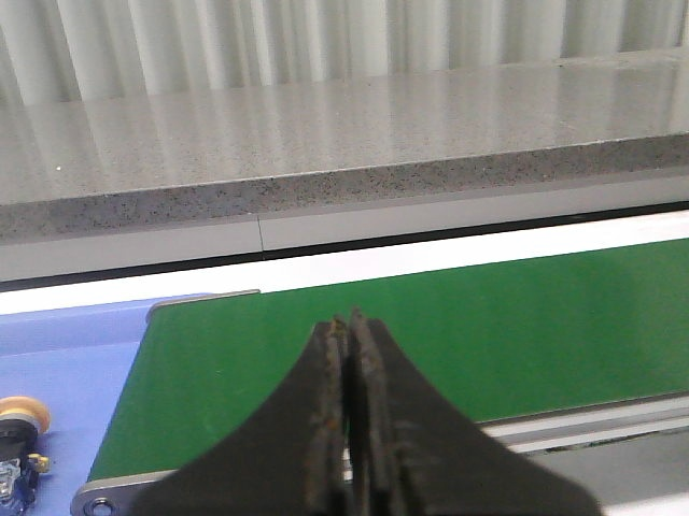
The distance from the camera to pixel (390, 38) is 105.0 cm.
Pixel (661, 148) appears at a camera distance of 59.3 cm.
The distance from the camera to pixel (505, 356) is 30.0 cm.
The scene depth at pixel (197, 397) is 29.2 cm.
Between pixel (614, 479) and pixel (121, 297), the object deeper in the scene is pixel (121, 297).
In camera coordinates, pixel (23, 45) has a depth of 95.7 cm.
A straight line from pixel (661, 148) to pixel (390, 38) would be 60.4 cm long.
